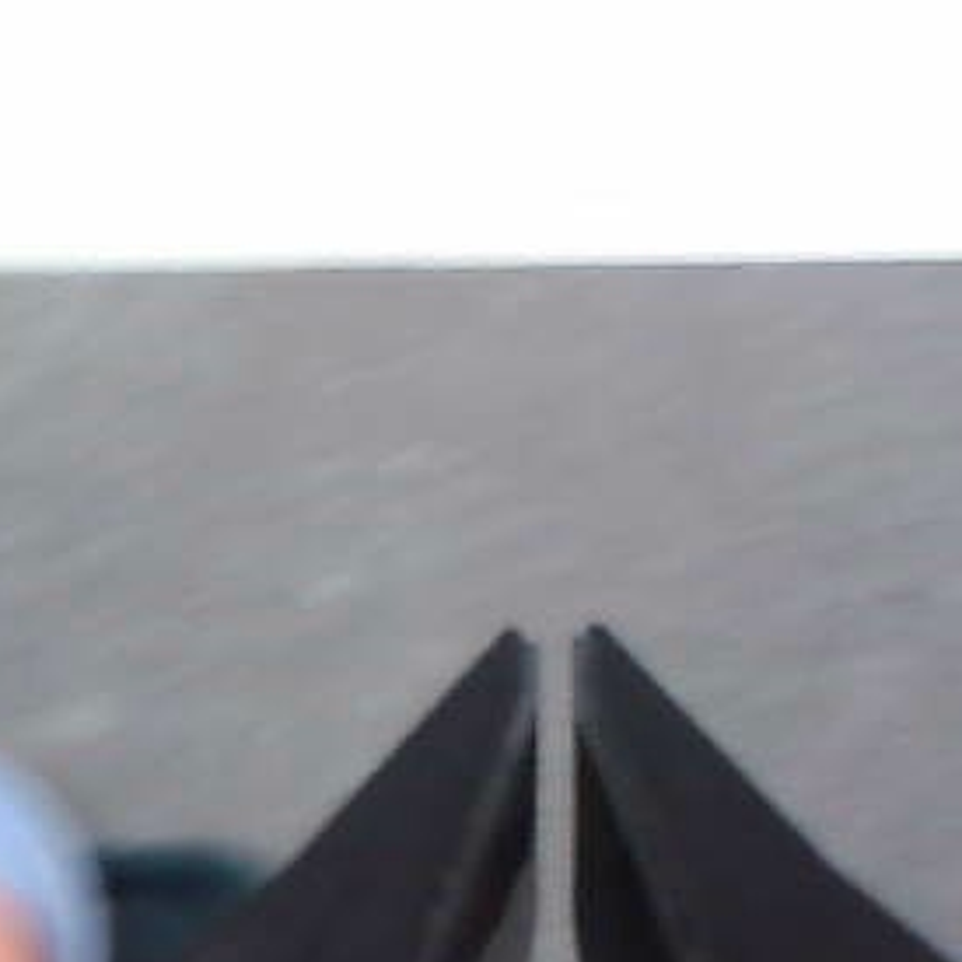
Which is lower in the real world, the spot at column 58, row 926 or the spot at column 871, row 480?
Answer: It's the spot at column 871, row 480.
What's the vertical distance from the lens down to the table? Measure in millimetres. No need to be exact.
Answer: It's 301 mm up.
